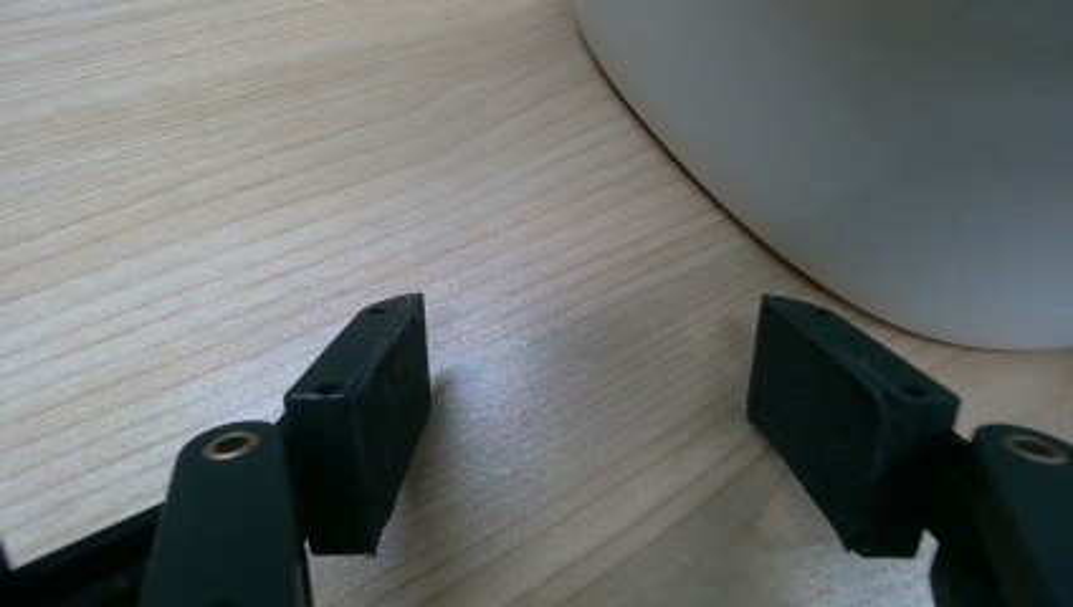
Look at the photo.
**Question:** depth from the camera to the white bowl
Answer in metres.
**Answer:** 0.085 m

